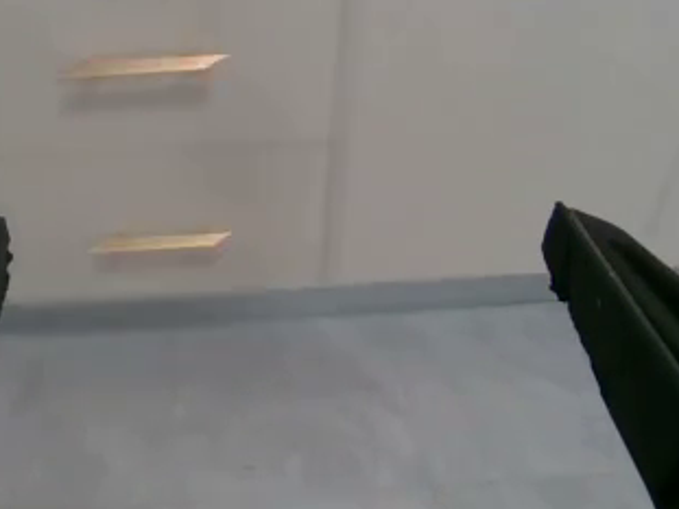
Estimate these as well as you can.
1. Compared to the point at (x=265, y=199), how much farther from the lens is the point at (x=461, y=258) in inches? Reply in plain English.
By about 5.4 inches.
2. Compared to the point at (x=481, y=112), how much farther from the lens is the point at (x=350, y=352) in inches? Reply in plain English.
By about 6.5 inches.
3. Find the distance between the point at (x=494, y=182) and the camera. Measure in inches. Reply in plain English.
Maybe 35.0 inches.
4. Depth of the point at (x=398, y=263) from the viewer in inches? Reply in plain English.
Close to 37.5 inches.
